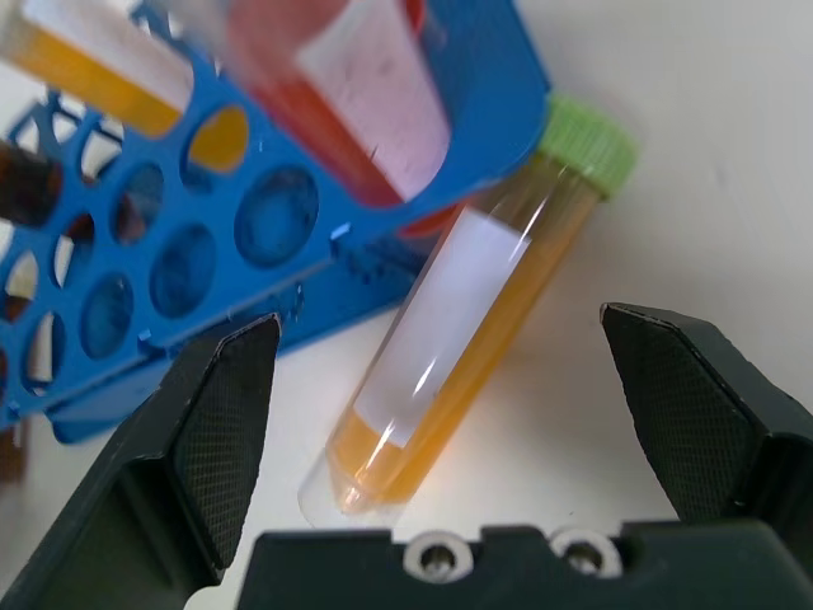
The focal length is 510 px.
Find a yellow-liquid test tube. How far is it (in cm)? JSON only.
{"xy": [480, 285], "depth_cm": 12.1}
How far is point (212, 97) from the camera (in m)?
0.143
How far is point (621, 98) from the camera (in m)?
0.143
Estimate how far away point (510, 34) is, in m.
0.106
